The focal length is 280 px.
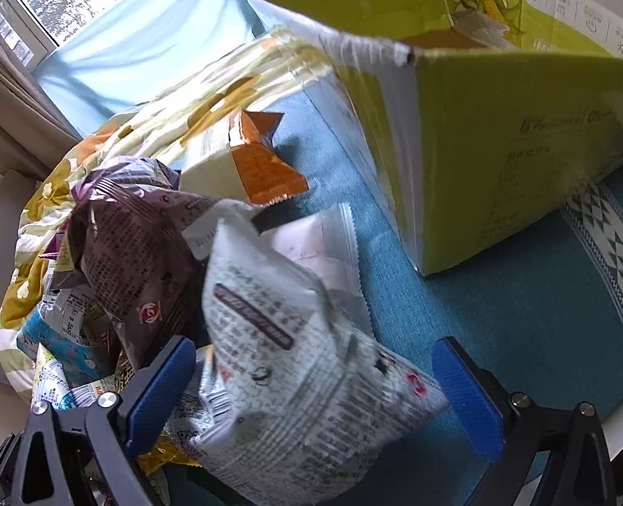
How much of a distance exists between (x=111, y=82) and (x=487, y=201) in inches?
60.84

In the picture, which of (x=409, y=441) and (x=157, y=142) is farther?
(x=157, y=142)

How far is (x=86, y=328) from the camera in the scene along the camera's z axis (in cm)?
14.8

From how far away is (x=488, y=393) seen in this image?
6.7 centimetres

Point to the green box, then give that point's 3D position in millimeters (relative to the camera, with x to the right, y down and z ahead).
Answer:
(508,167), at (61, -27, 69)

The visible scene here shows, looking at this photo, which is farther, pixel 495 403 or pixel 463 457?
pixel 463 457

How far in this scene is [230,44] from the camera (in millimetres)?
1034

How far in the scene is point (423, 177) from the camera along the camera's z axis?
0.07 meters

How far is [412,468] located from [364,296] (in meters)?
0.10

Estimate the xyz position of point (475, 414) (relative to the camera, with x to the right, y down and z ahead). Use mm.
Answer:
(53, 51, 68)

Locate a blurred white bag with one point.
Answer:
(302, 382)

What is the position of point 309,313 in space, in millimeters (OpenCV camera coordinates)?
(-1, 20, 92)

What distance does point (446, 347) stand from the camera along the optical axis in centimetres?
9.5

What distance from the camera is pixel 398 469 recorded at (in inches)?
4.21

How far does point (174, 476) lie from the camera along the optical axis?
14.3 cm

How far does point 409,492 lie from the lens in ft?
0.32

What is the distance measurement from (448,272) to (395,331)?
0.146ft

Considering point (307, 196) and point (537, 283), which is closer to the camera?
point (537, 283)

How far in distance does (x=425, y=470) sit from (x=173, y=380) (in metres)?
0.12
